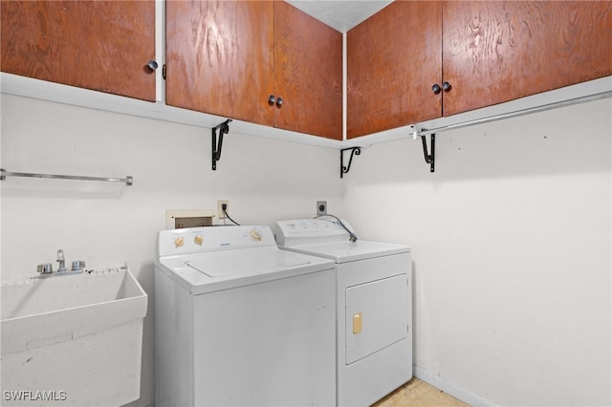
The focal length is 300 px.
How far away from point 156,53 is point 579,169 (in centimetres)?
190

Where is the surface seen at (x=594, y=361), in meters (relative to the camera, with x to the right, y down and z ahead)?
(1.25, 0.68, 1.30)

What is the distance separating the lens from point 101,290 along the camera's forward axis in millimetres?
1325

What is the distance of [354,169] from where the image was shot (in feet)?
7.71

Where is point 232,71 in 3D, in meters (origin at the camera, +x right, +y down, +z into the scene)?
(-0.35, -0.64, 1.45)

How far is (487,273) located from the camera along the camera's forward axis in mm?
1634

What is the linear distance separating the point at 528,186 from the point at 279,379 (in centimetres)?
147

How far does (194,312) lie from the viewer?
41.4 inches

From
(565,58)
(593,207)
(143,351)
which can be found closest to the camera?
(565,58)

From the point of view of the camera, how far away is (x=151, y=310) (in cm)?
156

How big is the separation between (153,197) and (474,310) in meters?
1.85

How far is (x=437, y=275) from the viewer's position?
185 centimetres

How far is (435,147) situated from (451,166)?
0.16m

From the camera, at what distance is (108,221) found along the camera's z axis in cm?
145

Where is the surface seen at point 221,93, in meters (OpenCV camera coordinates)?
(-0.40, -0.52, 1.42)

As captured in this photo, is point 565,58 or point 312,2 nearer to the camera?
point 565,58

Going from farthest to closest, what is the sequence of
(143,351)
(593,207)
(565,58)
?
(143,351)
(593,207)
(565,58)

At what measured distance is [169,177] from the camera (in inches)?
63.7

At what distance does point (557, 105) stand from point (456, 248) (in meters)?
0.85

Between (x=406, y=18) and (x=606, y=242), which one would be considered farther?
(x=406, y=18)

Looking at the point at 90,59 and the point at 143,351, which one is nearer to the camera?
the point at 90,59

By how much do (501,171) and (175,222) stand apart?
1753 millimetres

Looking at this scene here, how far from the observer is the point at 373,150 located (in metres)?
2.20
